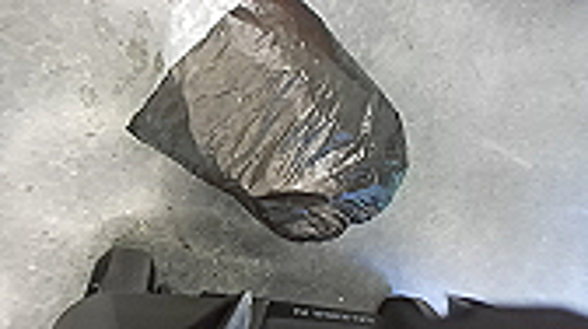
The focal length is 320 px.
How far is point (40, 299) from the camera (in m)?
0.465
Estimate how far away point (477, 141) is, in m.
0.841
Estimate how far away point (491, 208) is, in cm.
90.0
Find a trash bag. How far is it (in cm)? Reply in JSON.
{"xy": [281, 124], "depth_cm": 34.6}
